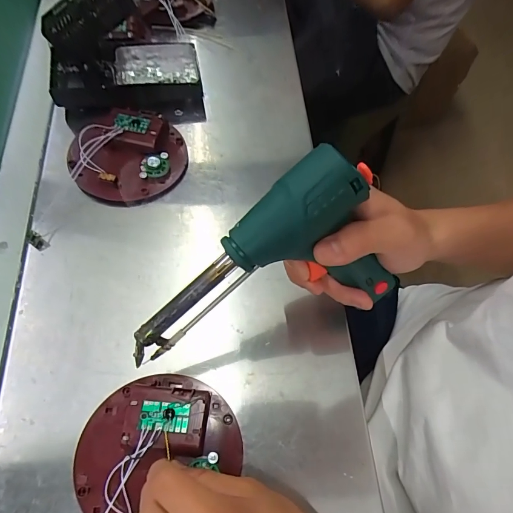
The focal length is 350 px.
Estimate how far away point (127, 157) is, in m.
0.356
